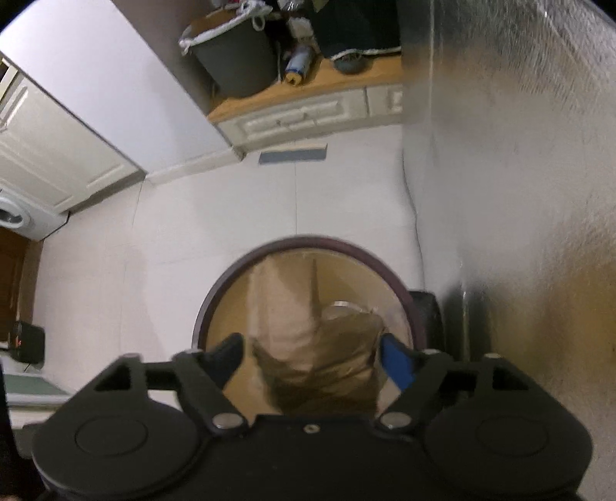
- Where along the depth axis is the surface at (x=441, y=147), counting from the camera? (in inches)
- approximately 15.0 inches
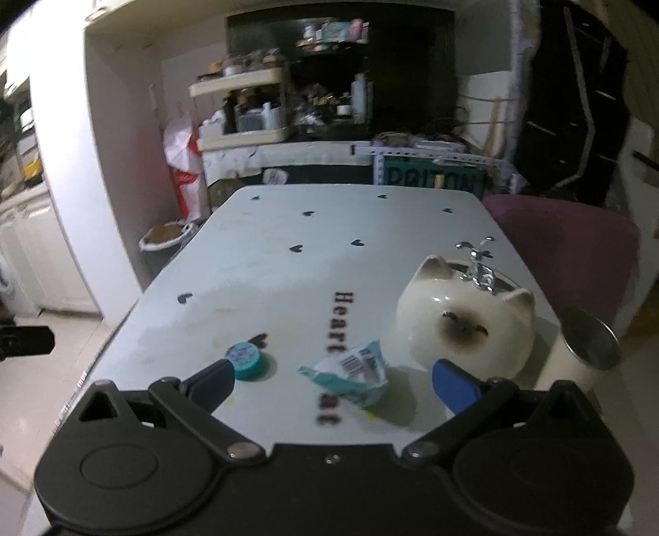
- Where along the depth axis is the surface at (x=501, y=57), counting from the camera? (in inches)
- approximately 25.6 inches
